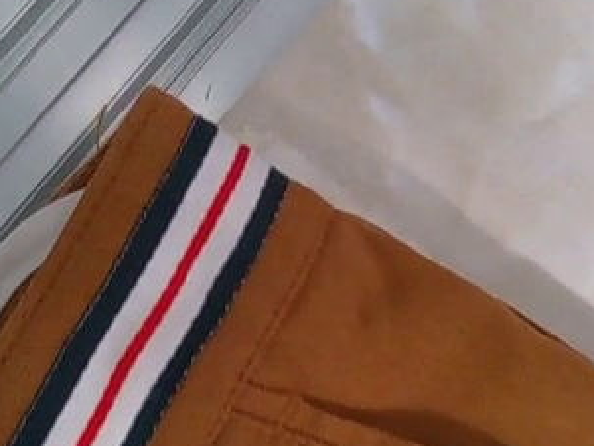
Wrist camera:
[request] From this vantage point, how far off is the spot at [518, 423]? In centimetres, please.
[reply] 14.3 cm
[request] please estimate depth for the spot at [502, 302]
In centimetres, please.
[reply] 14.7 cm
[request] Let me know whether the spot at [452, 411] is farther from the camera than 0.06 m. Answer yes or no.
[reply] yes
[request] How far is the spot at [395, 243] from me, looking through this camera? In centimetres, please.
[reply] 14.4 cm
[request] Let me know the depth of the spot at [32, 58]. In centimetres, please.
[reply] 19.4 cm
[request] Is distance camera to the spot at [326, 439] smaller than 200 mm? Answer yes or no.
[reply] yes
